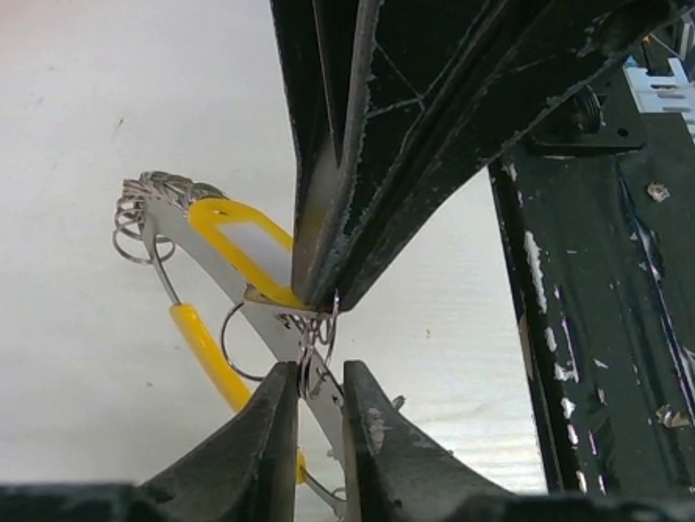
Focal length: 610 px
* **the spot at pixel (x=553, y=75) distance from viewpoint (inches):** 3.2
* **depth to the spot at pixel (x=459, y=328) (inches):** 11.5
* **measured depth of the spot at pixel (x=566, y=341) (inches):** 11.4
* **camera range to the spot at pixel (x=472, y=410) (inches):** 10.6
* **estimated depth of the spot at pixel (x=472, y=307) (inches):** 11.7
* **distant one of the spot at pixel (x=303, y=225), the spot at pixel (x=239, y=103):** spot at pixel (x=239, y=103)
